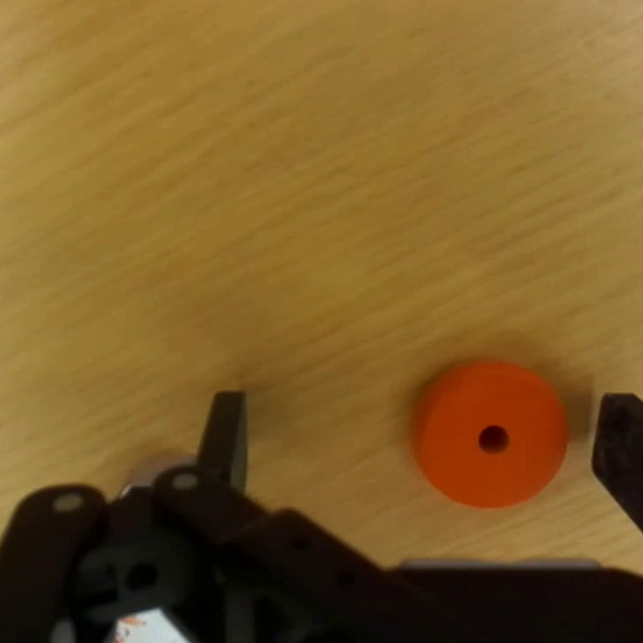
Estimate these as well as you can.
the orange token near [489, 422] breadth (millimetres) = 36
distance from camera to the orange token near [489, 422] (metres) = 0.15
